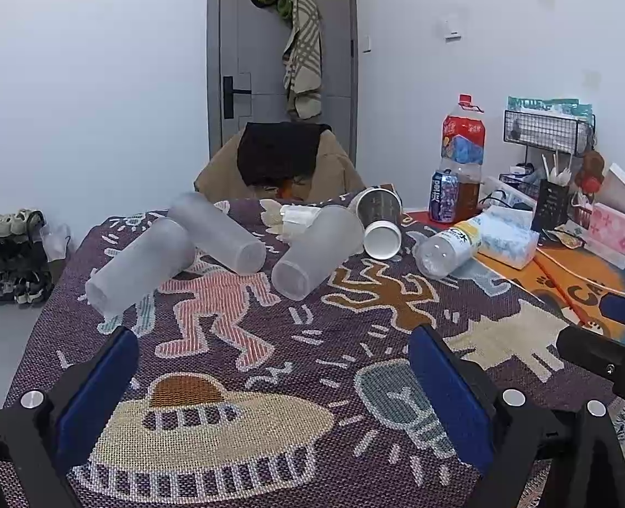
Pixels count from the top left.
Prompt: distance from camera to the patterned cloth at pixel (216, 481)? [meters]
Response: 0.198 m.

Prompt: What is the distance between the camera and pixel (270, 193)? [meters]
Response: 1.167 m.

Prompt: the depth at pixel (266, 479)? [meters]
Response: 0.205 m.

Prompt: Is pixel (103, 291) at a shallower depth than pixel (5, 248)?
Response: Yes.

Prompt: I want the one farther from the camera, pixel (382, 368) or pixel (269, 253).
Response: Pixel (269, 253).

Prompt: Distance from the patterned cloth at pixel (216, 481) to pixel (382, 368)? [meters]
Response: 0.190 m.

